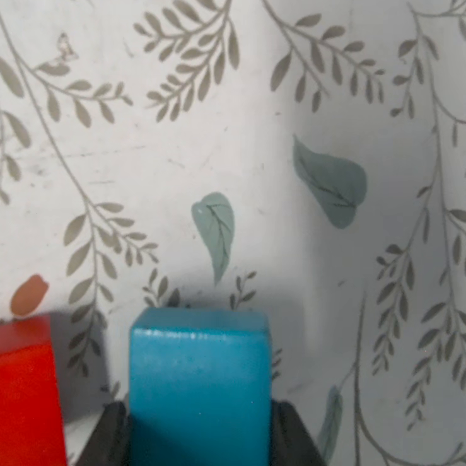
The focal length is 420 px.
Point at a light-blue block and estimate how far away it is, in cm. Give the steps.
Position in the image: (198, 355)
Edge pixels: (131, 438), (269, 440)
Size in the image = sqrt((269 - 131)**2 + (440 - 438)**2) = 138 px
Physical size ~ 2.7 cm
Depth = focal length * physical size / size in the image = 420 * 2.7 / 138 = 8.2 cm
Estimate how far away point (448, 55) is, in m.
0.14
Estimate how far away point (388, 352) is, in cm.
14.7
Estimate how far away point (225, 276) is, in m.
0.12
